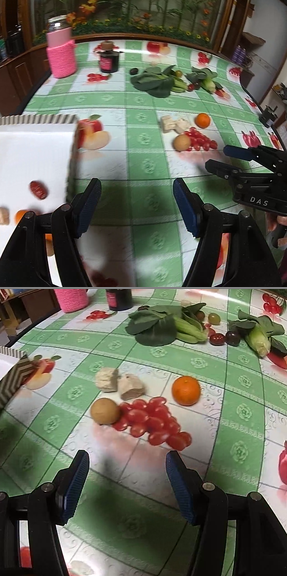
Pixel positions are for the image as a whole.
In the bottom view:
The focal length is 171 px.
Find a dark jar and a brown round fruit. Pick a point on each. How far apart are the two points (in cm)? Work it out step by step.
Dark jar: at (119, 295), depth ≈ 30.5 cm
Brown round fruit: at (105, 411), depth ≈ 15.7 cm
Gap in the image plane ≈ 24.5 cm
Depth gap = 30.5 − 15.7 = 14.8 cm
Total distance = √(gap in the image plane² + depth gap²) = √(24.5² + 14.8²) = 28.6 cm
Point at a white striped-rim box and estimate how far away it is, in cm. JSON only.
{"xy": [8, 382], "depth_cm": 20.4}
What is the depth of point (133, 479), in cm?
13.7
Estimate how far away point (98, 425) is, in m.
0.173
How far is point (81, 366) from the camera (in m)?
0.233
